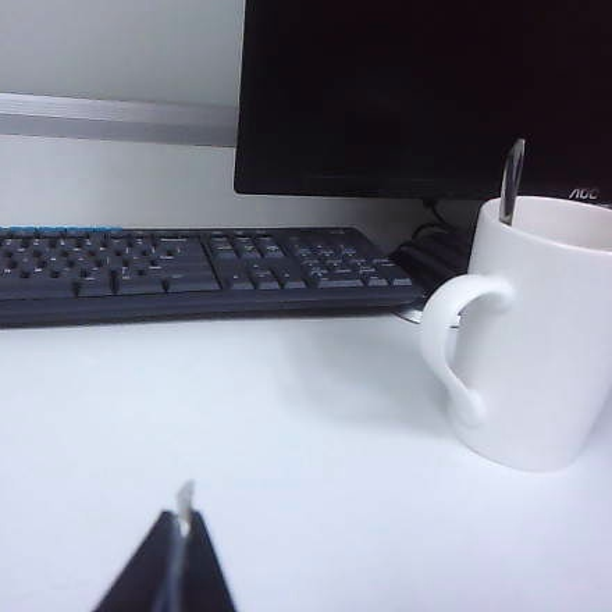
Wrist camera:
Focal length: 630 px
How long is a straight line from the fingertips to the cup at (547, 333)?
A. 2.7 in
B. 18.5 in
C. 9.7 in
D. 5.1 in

C

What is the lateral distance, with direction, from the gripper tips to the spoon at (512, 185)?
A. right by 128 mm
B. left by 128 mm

A

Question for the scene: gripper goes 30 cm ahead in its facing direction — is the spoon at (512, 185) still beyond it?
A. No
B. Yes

A

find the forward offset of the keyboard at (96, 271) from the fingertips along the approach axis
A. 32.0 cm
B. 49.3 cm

A

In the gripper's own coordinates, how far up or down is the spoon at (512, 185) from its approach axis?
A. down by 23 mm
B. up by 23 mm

A

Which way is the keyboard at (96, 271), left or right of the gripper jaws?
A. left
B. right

A

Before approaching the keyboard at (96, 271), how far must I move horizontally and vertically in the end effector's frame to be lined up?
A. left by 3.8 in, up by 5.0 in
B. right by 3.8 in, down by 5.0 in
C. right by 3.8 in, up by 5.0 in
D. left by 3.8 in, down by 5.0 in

D

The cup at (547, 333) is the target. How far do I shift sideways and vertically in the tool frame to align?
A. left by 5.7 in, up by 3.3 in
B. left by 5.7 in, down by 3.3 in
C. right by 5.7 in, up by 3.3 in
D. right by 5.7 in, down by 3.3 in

D

